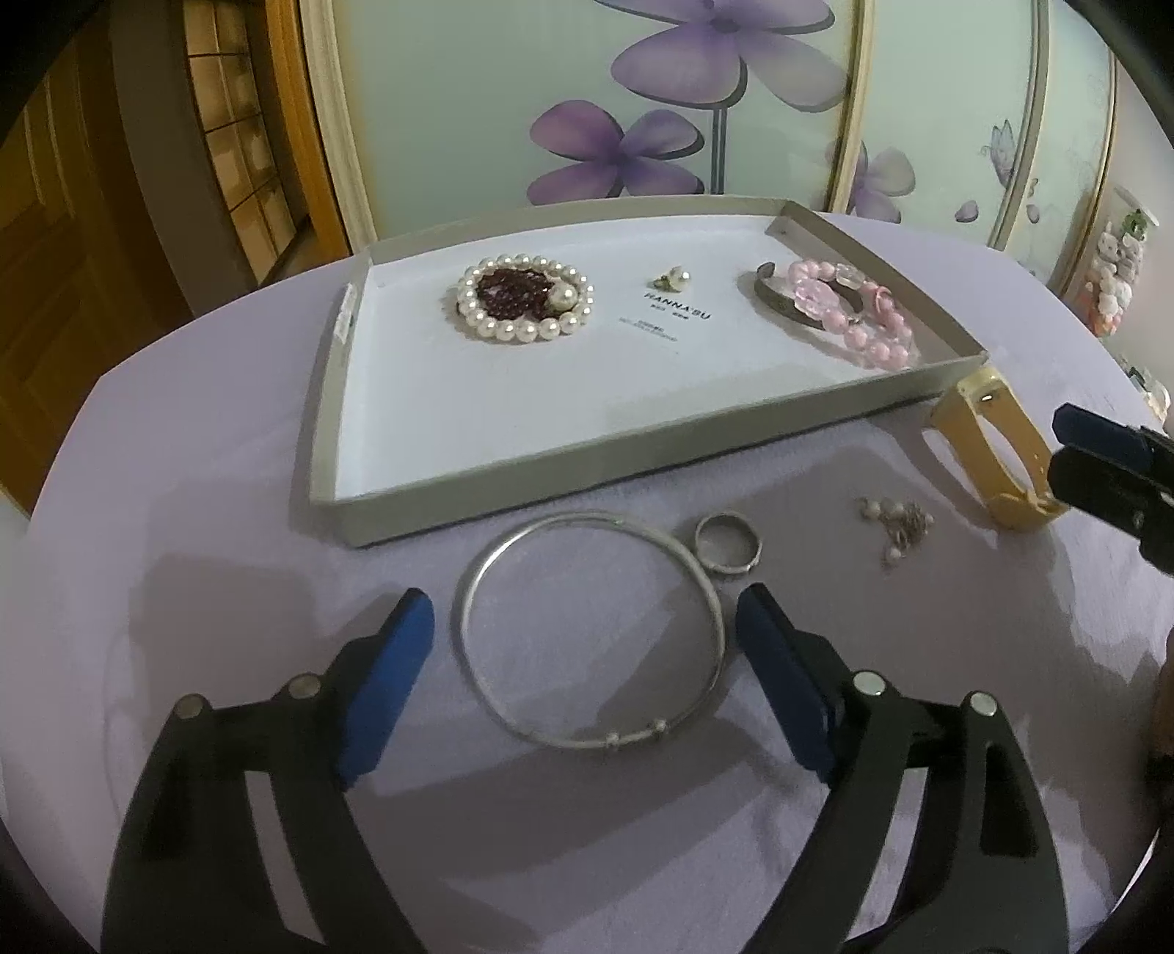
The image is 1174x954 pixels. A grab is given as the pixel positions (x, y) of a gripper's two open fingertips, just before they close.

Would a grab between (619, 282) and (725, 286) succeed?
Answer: No

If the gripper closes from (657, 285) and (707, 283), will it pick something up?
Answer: No

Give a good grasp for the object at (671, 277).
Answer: [[646, 301], [699, 269]]

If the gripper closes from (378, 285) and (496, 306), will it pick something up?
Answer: No

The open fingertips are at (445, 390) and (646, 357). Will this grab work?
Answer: No

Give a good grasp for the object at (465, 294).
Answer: [[437, 314], [613, 290]]

